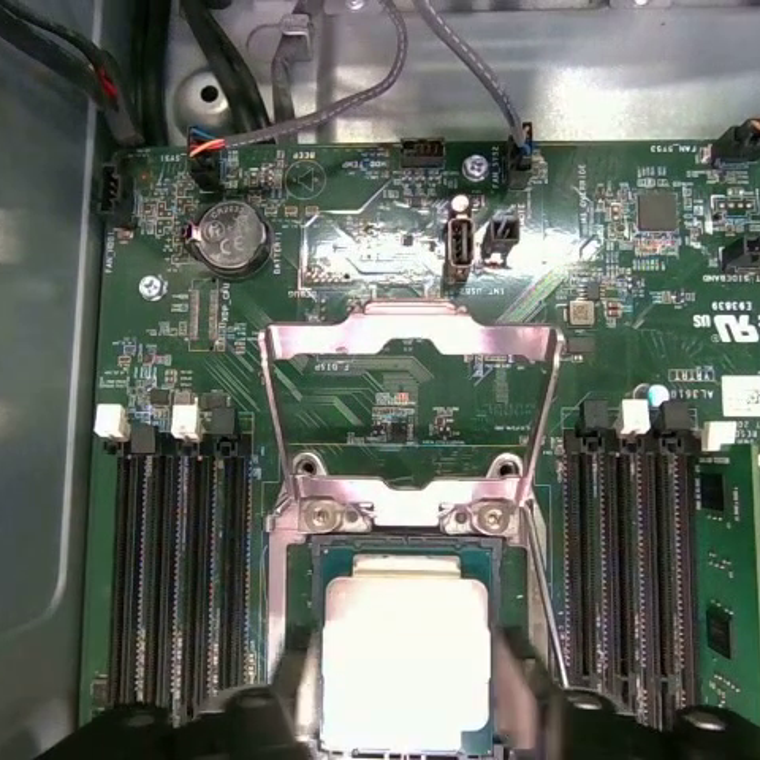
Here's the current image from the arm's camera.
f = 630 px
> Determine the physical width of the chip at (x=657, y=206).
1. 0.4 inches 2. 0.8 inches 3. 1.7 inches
1
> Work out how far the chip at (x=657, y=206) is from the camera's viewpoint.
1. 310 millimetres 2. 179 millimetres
2
